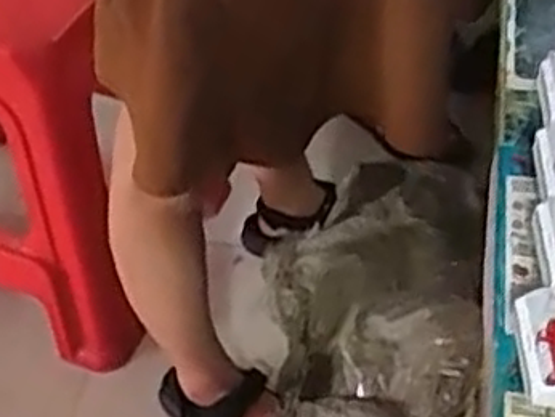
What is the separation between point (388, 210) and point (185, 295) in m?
0.317

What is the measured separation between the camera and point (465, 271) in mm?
1151

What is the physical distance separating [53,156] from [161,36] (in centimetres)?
40.7

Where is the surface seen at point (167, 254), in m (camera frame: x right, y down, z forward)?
(-0.114, 0.047, 1.027)

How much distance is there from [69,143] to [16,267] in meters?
0.194

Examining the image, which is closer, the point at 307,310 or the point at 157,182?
the point at 157,182

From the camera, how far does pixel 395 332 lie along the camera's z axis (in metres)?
1.149

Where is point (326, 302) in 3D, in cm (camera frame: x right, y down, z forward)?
(6.0, 11.6, 121.9)

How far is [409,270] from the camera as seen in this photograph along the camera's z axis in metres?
1.181

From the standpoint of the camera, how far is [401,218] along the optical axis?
1.248 m

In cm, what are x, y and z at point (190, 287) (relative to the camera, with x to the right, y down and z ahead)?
(-9.4, 8.6, 107.0)

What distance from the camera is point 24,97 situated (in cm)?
104.1

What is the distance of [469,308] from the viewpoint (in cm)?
110.4

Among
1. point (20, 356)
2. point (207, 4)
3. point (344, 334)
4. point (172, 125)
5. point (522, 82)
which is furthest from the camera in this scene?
point (20, 356)

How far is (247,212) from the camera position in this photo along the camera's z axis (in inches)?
56.20

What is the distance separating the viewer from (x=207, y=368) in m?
1.137

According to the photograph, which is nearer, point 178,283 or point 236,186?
point 178,283

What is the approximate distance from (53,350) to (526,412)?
99.0cm

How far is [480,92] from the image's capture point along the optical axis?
5.190 ft

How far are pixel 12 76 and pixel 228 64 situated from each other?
0.800 ft

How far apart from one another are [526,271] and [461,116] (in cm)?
116.9

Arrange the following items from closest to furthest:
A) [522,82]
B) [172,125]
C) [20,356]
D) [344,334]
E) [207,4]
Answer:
[522,82] → [207,4] → [172,125] → [344,334] → [20,356]

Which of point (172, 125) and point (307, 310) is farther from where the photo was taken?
point (307, 310)
